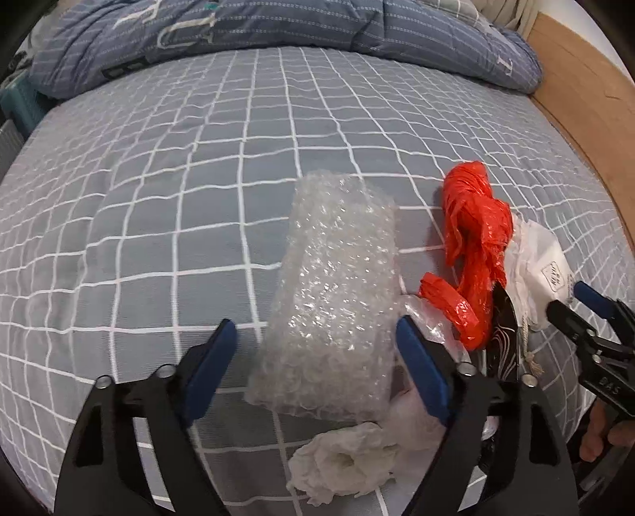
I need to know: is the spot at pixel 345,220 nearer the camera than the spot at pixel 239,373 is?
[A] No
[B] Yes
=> A
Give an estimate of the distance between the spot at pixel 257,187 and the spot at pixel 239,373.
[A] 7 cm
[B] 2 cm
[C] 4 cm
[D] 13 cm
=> D
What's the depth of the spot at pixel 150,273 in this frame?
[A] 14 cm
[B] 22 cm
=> A
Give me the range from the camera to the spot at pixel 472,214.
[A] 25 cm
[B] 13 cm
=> B
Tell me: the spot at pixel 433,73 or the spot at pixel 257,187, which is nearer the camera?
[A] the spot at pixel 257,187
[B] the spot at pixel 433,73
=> A
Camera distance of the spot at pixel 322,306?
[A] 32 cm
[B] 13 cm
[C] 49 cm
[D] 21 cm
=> B
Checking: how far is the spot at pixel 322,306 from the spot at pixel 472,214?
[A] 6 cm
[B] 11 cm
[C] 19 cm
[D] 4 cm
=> B
